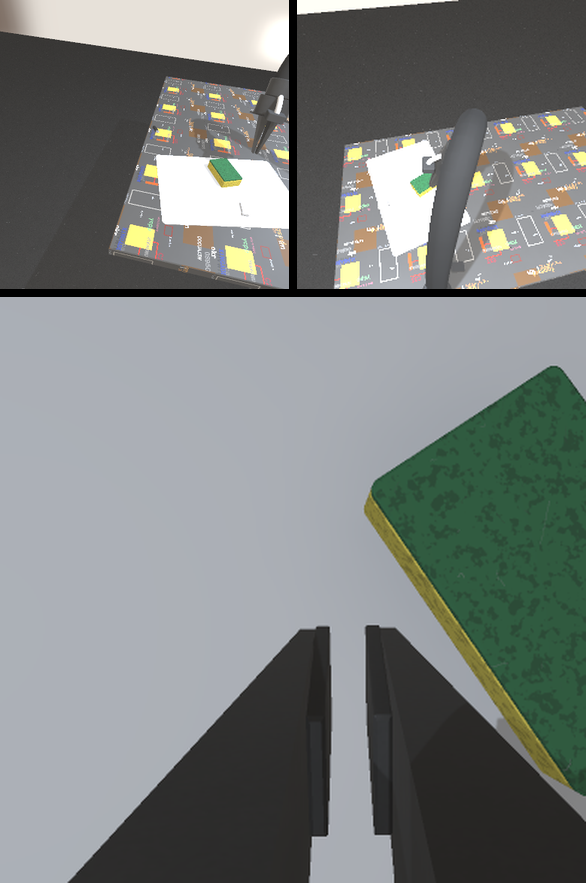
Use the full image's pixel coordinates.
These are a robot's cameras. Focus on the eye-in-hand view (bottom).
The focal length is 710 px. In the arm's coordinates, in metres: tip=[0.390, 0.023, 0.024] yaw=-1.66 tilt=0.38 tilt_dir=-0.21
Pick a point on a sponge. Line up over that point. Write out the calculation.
Sponge: pixel (563, 582)
Going straight down, the gripper lands at: (332, 657)
Error right in the picture ≈ 0.062 m
Error up in the picture ≈ 0.020 m
Picture right, in the arm's axes = (cos(yaw), sin(yaw)) = (cos(-1.66), sin(-1.66)) = (-0.089, -0.996)
Picture up, in the arm's axes = (-sin(yaw), cos(yaw)) = (0.996, -0.089)
Move = error right × picture right + error up × picture up = 0.062 × (-0.089, -0.996) + 0.020 × (0.996, -0.089) = (0.014, -0.064) m
New position = tip + move = (0.390, 0.023) + (0.014, -0.064) = (0.404, -0.041) m
Distance to move = √(0.014² + (-0.064)²) = 0.066 m
Lined up already (within 0.02 m)? 0.066 ≥ 0.02, so no
